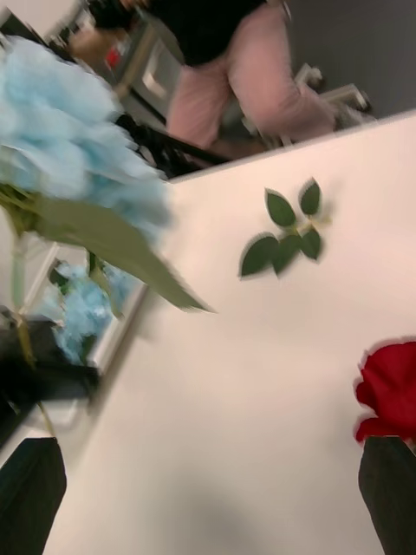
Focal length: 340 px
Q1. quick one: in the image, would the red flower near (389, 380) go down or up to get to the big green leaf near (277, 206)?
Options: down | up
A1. up

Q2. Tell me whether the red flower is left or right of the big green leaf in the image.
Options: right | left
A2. right

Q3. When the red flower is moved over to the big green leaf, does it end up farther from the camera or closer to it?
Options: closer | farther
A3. farther

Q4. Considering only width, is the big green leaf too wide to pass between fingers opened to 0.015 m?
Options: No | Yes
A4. Yes

